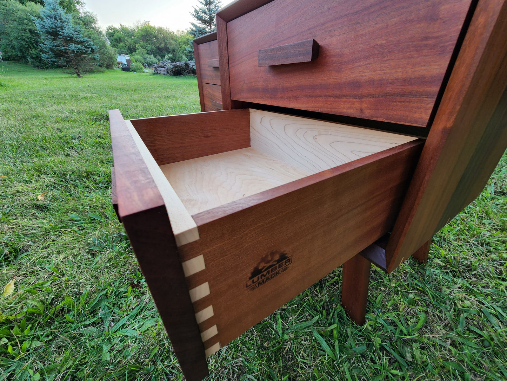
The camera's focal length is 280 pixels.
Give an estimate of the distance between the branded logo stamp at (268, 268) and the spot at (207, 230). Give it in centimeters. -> 10.5cm
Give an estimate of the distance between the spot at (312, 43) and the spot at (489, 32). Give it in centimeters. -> 23.8cm
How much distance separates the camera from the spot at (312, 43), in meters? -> 0.475m
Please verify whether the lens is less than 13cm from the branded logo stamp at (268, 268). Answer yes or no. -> no
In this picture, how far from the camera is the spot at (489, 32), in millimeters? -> 327mm
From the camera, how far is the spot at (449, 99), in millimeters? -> 362mm
